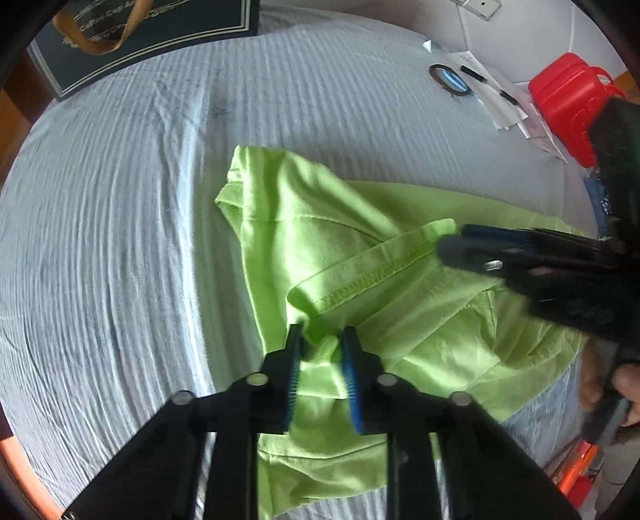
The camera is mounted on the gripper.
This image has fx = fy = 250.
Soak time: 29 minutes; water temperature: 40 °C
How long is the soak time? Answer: 29 minutes
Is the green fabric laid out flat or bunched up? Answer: It is bunched up and wrinkled.
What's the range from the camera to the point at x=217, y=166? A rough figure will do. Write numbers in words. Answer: Fifteen centimetres
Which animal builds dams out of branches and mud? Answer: The beaver
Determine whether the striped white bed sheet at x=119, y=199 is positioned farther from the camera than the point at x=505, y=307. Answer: No
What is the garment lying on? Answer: A pale, crinkled cloth
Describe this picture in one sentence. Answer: Black robot grippers are handling a bright green piece of clothing on a pale, crinkled cloth, with a dark bag or box, a red container and a few small items around the edges.
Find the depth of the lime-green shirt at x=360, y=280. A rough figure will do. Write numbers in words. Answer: Twelve centimetres
